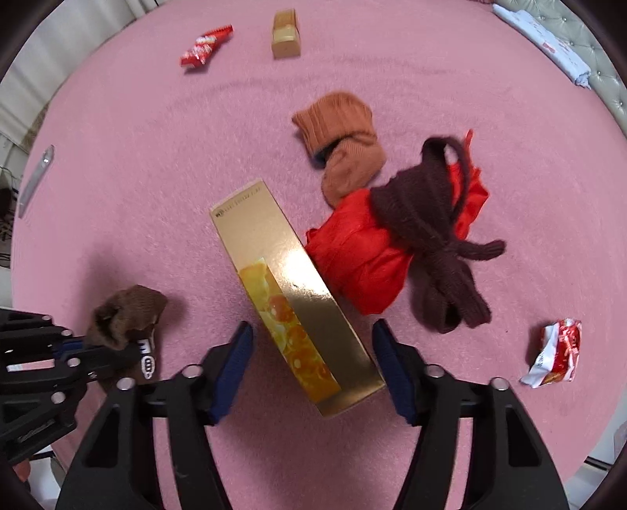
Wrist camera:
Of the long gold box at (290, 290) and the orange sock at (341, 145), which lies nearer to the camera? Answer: the long gold box
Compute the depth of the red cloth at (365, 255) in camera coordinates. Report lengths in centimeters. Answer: 9.6 centimeters
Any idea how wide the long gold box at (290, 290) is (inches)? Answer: 1.2 inches
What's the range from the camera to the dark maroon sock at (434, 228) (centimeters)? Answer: 9.6 centimeters
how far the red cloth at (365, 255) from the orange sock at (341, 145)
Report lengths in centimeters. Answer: 6.7 centimeters
